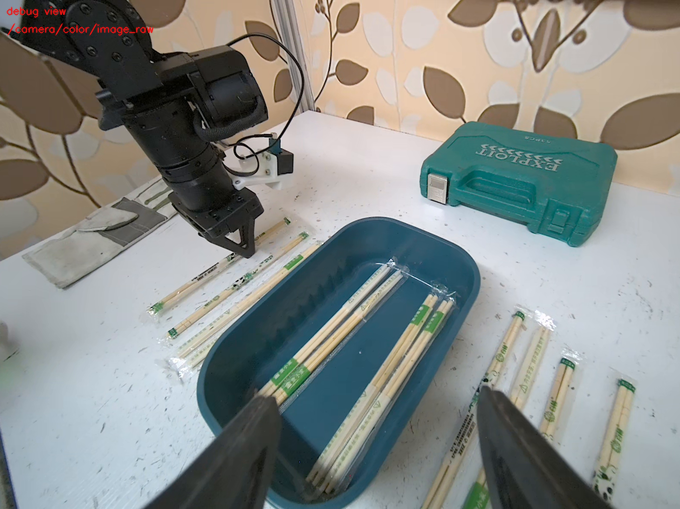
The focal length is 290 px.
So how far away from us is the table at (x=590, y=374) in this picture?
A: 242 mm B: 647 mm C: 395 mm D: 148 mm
A
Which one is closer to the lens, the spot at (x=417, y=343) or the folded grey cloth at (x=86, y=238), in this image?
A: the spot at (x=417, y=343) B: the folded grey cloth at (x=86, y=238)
A
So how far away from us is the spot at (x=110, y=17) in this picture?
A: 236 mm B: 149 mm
A
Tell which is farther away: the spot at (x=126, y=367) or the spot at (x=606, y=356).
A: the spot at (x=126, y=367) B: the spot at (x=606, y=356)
A
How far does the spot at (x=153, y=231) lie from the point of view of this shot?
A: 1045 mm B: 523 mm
B
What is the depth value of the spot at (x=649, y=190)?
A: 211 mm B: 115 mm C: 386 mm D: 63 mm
C
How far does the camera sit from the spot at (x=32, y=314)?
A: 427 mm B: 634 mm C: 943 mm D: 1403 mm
A
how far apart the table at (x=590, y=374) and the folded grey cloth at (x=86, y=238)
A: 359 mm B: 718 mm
B
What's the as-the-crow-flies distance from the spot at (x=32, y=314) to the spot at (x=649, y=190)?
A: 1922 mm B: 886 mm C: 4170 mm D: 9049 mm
B
